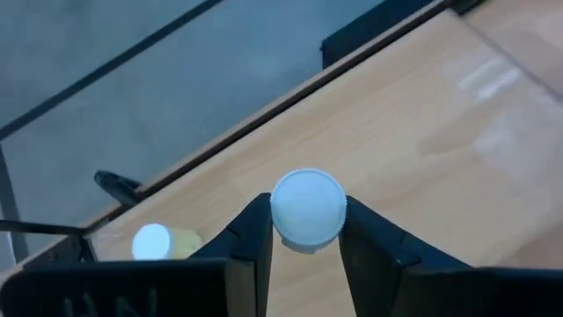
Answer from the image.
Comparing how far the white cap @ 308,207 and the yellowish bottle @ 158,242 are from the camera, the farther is the yellowish bottle.
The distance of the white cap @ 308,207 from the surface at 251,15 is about 60.6in.
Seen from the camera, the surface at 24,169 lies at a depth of 53.1in.
